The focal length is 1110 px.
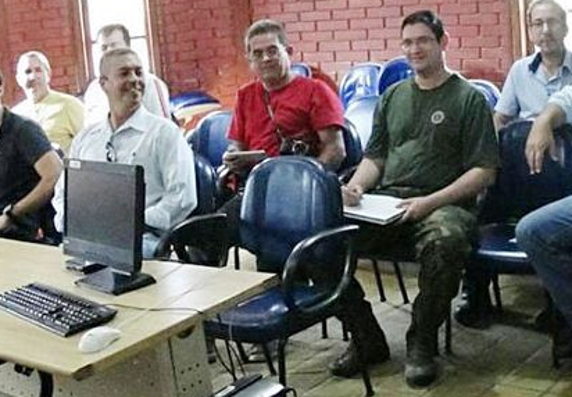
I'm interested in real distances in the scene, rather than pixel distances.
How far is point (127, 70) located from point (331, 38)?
3.64 metres

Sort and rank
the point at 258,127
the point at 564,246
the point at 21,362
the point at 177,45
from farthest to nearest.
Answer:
the point at 177,45, the point at 258,127, the point at 564,246, the point at 21,362

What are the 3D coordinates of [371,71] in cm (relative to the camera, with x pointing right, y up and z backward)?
(58, 86, -754)

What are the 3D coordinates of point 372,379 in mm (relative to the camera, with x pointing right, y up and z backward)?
(358, -746, -4600)

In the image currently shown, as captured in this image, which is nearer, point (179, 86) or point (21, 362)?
point (21, 362)

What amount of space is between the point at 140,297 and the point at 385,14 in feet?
15.4

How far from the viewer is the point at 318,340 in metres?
5.16

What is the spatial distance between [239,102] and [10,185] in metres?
1.14

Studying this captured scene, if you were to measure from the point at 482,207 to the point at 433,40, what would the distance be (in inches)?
29.7

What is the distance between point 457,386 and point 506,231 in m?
0.74

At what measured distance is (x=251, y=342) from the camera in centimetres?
403

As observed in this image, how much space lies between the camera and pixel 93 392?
366 centimetres

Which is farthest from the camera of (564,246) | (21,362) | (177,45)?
(177,45)

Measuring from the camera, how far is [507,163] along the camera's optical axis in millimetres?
4873

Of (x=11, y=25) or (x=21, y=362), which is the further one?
(x=11, y=25)

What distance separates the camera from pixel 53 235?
214 inches

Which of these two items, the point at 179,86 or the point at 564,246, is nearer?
the point at 564,246

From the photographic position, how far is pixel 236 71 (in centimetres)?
846

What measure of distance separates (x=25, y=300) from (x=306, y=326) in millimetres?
1072

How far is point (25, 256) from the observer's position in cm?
417

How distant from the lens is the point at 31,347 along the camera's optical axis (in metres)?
3.12

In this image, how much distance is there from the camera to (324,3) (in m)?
7.98

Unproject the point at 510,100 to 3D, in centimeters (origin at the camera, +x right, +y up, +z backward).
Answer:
(115, 50, -564)
